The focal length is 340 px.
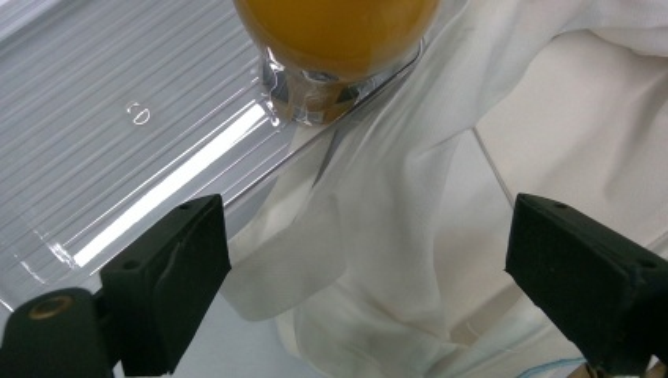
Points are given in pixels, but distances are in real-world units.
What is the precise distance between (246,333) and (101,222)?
110 millimetres

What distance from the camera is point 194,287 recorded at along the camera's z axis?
78mm

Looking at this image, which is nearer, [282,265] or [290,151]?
[282,265]

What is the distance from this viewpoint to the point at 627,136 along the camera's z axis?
0.791 ft

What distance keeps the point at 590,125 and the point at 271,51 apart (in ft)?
0.81

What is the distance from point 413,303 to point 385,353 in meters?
0.03

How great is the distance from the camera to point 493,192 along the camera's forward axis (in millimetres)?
234

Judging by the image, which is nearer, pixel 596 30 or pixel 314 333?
pixel 314 333

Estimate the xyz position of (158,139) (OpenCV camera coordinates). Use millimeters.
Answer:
(-104, -29, 202)

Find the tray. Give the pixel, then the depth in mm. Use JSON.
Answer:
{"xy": [118, 118], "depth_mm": 199}

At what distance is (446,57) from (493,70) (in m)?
0.03

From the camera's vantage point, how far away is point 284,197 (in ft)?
0.69

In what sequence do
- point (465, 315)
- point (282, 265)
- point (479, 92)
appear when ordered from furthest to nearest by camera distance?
point (465, 315), point (479, 92), point (282, 265)

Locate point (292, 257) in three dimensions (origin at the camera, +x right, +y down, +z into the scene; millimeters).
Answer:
(-13, 23, 113)

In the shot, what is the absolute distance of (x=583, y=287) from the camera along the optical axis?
7.0cm

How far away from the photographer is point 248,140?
0.21 meters

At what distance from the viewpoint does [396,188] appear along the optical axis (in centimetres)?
15.7

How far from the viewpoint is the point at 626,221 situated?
21.7cm
